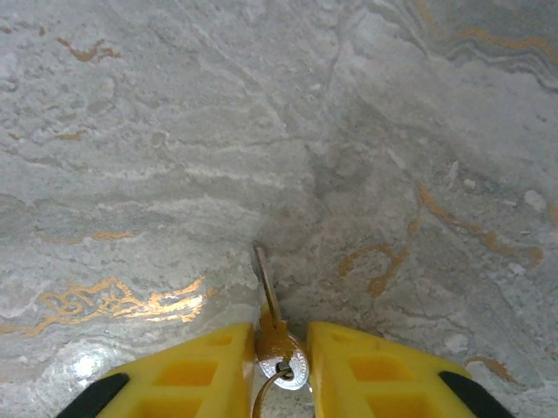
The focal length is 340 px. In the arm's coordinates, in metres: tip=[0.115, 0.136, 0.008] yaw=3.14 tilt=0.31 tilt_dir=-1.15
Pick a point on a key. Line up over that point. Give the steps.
Key: at (265, 286)
Going straight down, the gripper lands at: (284, 338)
Offset right in the picture ≈ -0.005 m
Offset up in the picture ≈ 0.016 m
Picture right, in the arm's axes = (cos(yaw), sin(yaw)) = (cos(3.14), sin(3.14)) = (-1.000, 0.002)
Picture up, in the arm's axes = (-sin(yaw), cos(yaw)) = (-0.002, -1.000)
Move = offset right · picture right + offset up · picture up = -0.005 · (-1.000, 0.002) + 0.016 · (-0.002, -1.000) = (0.005, -0.016) m
New position = tip + move = (0.115, 0.136) + (0.005, -0.016) = (0.120, 0.120) m
Length of the move = √(0.005² + (-0.016)²) = 0.017 m
Lined up before moving (within 0.02 m)? 0.017 < 0.02, so yes
